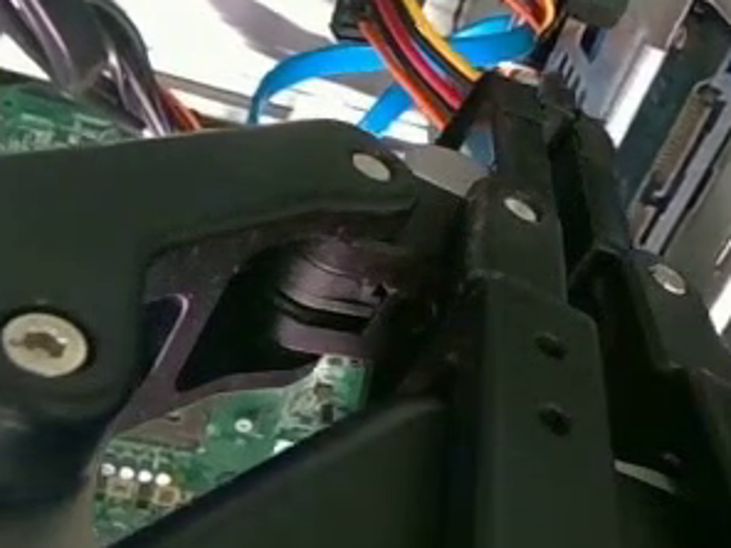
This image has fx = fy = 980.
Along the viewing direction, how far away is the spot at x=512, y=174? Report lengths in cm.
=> Roughly 12.8 cm
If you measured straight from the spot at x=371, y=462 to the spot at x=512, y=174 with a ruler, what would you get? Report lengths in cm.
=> Roughly 5.9 cm
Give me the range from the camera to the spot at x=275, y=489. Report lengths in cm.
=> Roughly 7.4 cm
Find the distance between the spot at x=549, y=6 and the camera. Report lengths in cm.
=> Roughly 22.2 cm
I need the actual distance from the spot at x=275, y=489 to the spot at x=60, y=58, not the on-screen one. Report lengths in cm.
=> Roughly 15.4 cm
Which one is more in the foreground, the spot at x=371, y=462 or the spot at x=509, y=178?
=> The spot at x=371, y=462
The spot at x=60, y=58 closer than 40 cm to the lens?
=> Yes
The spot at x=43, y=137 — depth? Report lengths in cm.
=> Roughly 33.1 cm
